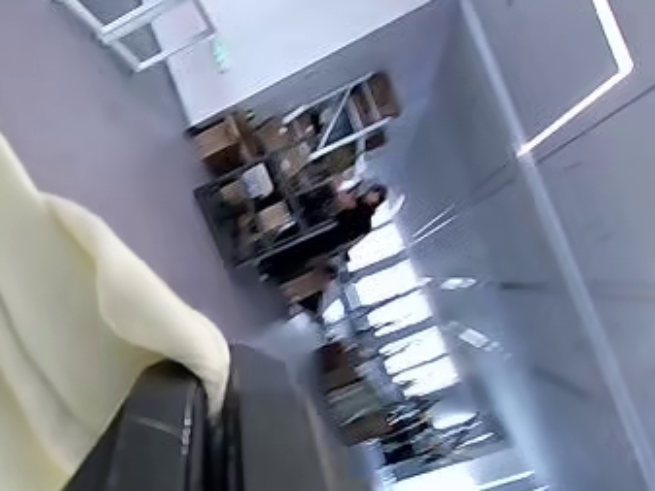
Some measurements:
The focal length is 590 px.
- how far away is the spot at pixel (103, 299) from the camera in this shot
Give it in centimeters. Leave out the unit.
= 7.9
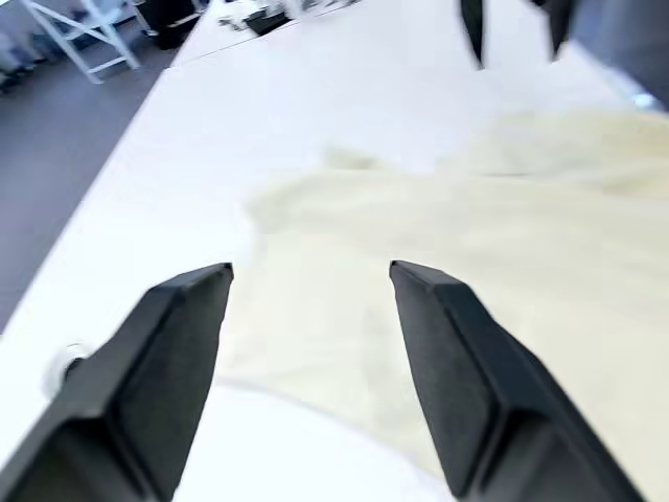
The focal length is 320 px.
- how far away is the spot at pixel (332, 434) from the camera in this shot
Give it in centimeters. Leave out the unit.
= 20.6
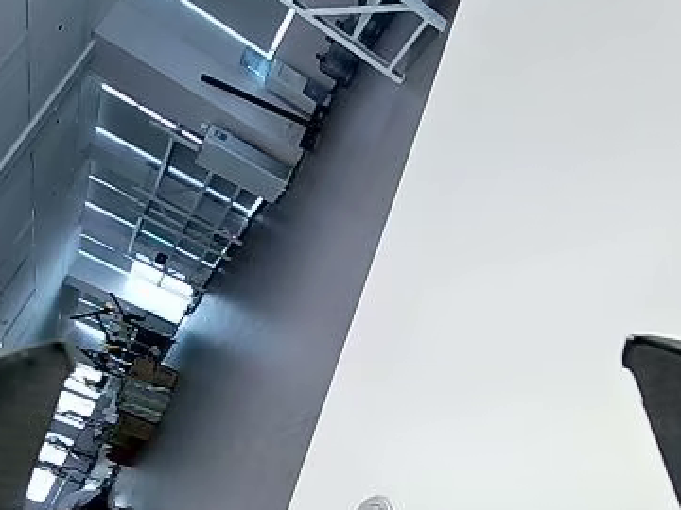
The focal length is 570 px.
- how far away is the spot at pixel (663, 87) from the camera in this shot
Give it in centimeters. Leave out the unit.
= 32.9
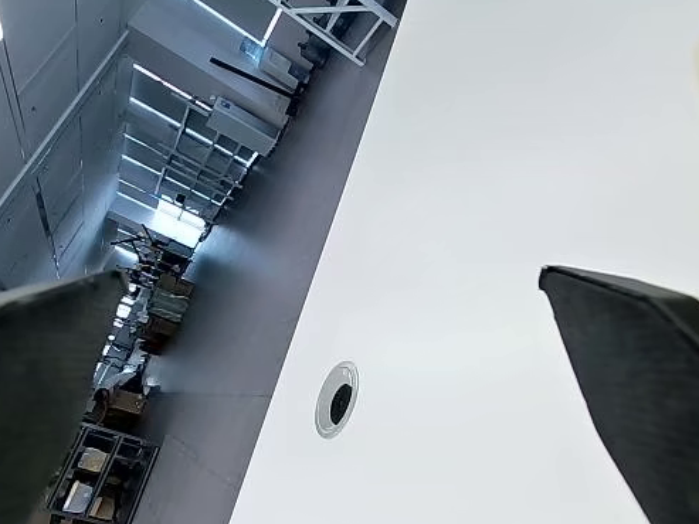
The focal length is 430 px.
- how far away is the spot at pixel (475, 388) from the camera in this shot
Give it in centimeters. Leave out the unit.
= 23.6
